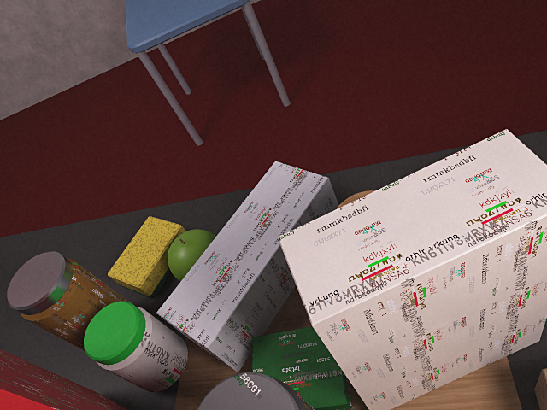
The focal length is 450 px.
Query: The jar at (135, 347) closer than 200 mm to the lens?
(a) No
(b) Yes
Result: a
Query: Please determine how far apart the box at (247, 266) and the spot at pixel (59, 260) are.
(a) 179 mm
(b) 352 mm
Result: a
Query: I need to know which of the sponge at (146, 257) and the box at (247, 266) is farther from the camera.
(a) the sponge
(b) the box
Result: a
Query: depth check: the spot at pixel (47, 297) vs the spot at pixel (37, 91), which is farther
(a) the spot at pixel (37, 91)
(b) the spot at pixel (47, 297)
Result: a
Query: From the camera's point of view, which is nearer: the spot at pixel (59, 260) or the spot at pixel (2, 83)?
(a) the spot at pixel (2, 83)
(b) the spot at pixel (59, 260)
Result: b
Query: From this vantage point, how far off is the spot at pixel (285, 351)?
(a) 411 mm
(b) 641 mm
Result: a
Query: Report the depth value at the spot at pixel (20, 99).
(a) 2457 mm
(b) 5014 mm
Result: a
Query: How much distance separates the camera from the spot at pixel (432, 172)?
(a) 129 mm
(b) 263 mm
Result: b
